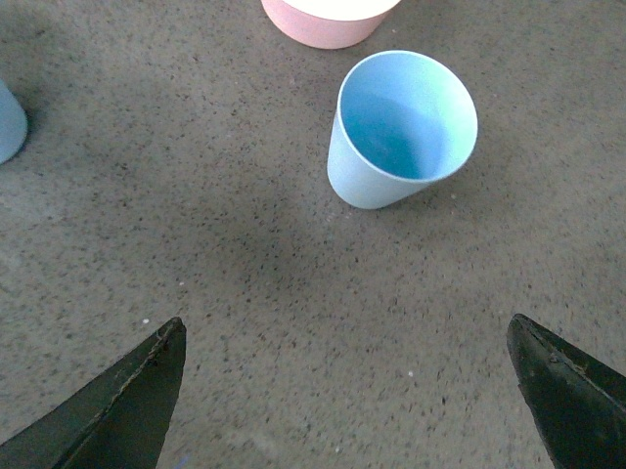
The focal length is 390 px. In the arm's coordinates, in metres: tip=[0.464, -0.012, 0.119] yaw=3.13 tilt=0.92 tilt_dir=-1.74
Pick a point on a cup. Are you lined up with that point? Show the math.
Cup: pixel (405, 126)
Where the gripper would land if lowered vertically: (271, 364)
Gap right in the image ≈ 0.073 m
Gap up in the image ≈ 0.147 m
Image right, in the arm's axes = (cos(yaw), sin(yaw)) = (cos(3.13), sin(3.13)) = (-1.000, 0.012)
Image up, in the arm's axes = (-sin(yaw), cos(yaw)) = (-0.012, -1.000)
Move = gap right × image right + gap up × image up = 0.073 × (-1.000, 0.012) + 0.147 × (-0.012, -1.000) = (-0.075, -0.146) m
Target = tip + move = (0.464, -0.012) + (-0.075, -0.146) = (0.389, -0.158) m
Distance to move = √((-0.075)² + (-0.146)²) = 0.164 m
Lined up (within 0.02 m)? 0.164 ≥ 0.02, so no
